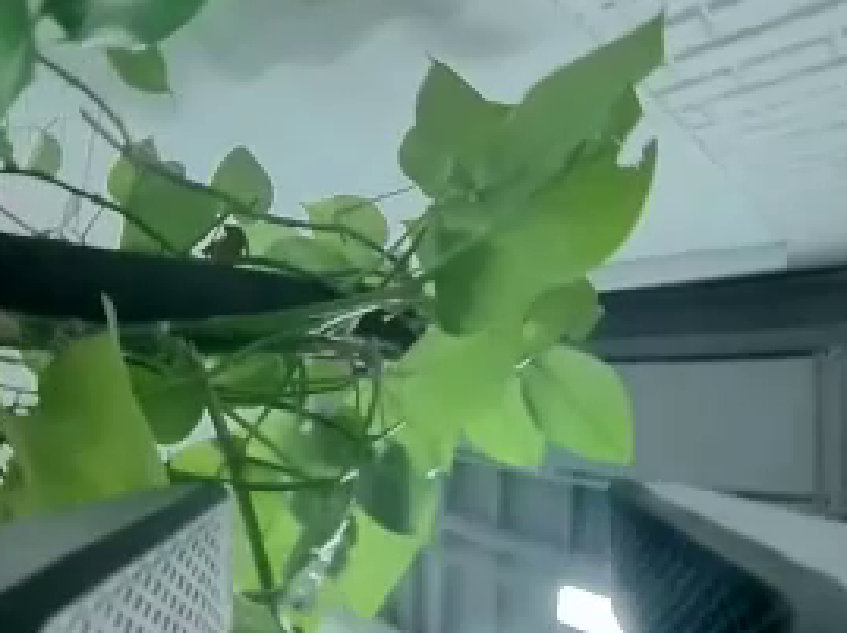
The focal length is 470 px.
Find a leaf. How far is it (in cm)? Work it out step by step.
Pixel: (577, 401)
Opposite edges: (527, 406), (628, 406)
Size in the image = 628 - 527 = 101 px
Actual size ≈ 12.3 cm
Distance = focal length · actual size / size in the image = 470 · 12.3 / 101 = 57.2 cm
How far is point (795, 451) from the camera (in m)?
1.443
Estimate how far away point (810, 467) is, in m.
1.387
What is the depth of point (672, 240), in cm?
139.3
